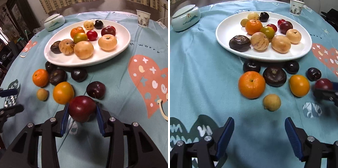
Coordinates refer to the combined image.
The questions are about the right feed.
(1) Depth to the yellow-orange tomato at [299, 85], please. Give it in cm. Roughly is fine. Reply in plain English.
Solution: From where the picture was taken, the yellow-orange tomato at [299, 85] is about 16 centimetres away.
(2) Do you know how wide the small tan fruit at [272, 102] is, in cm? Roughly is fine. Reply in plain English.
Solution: The physical width of the small tan fruit at [272, 102] comes out to 3 centimetres.
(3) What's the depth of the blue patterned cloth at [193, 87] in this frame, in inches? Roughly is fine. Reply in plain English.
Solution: The blue patterned cloth at [193, 87] sits 7 inches from the camera.
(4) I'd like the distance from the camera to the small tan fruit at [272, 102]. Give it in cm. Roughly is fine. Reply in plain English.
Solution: The distance between the lens and the small tan fruit at [272, 102] is 16 centimetres.
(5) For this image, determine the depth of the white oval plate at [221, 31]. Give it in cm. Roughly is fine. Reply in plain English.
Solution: The camera is separated from the white oval plate at [221, 31] by 22 centimetres.
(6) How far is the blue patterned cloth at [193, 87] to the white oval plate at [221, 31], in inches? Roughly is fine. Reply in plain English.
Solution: From the blue patterned cloth at [193, 87] to the white oval plate at [221, 31] it is 6 inches.
